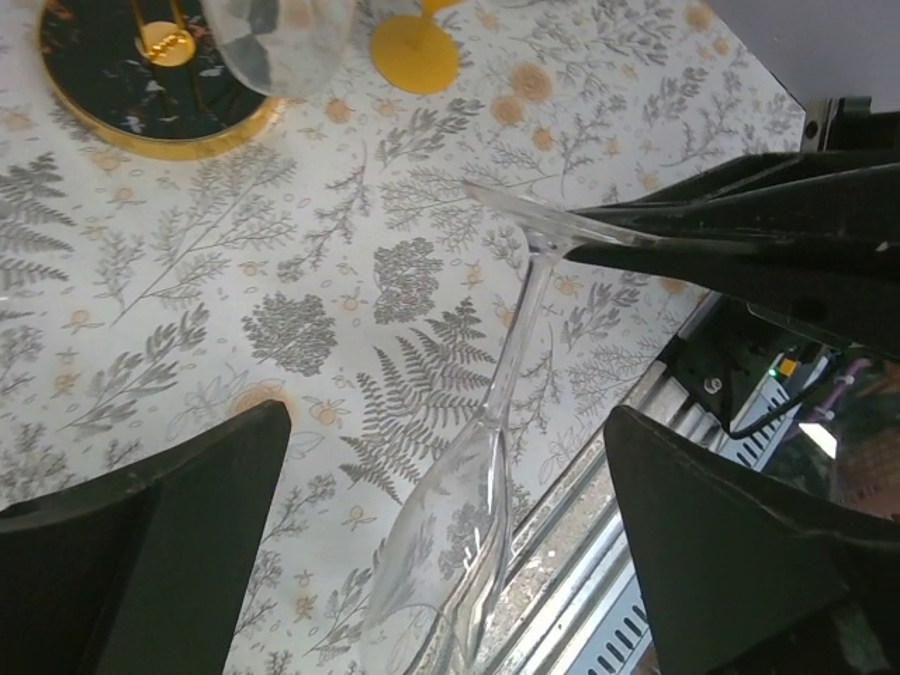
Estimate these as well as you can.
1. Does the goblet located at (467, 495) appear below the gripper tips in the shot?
yes
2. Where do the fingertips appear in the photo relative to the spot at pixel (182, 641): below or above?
above
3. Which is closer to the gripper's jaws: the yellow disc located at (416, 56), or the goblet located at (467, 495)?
the goblet
